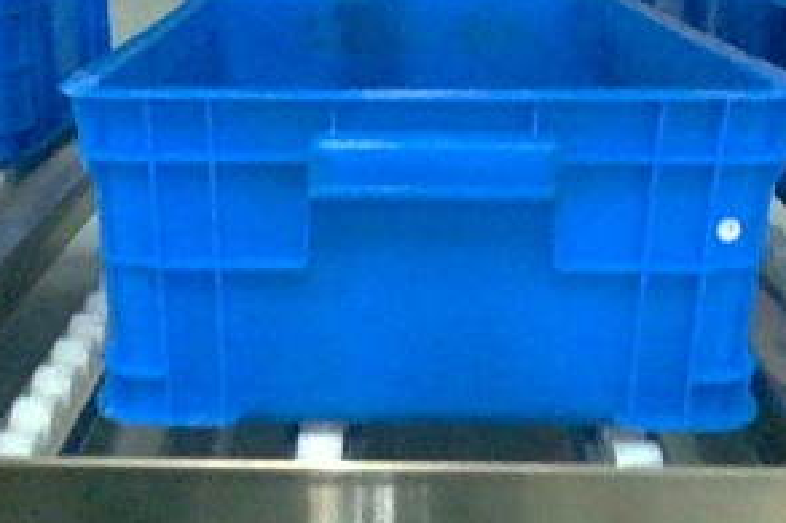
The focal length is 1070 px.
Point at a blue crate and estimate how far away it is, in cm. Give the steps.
Location: (393, 202)
Opposite edges: (99, 202), (764, 209)
Span in the image = sqrt((764 - 99)^2 + (209 - 202)^2) = 665 px
Actual span ≈ 28.9 cm
Distance from the camera = focal length * actual span / span in the image = 1070 * 28.9 / 665 = 46.5 cm
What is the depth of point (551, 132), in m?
0.447
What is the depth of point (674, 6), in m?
1.034
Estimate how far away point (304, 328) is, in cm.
48.6
